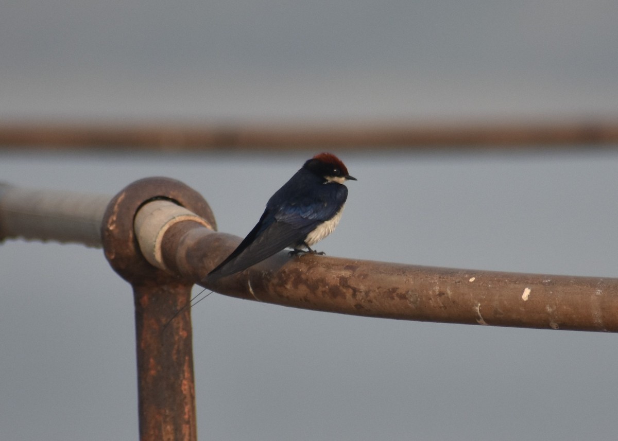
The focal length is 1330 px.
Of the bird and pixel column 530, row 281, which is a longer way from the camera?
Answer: bird
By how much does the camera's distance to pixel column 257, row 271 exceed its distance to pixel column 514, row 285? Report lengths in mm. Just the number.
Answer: 92
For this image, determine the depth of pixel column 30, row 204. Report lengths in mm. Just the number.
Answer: 837
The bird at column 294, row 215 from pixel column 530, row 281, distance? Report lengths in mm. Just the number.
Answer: 285
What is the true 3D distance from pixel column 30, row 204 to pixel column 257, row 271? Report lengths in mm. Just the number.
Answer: 204
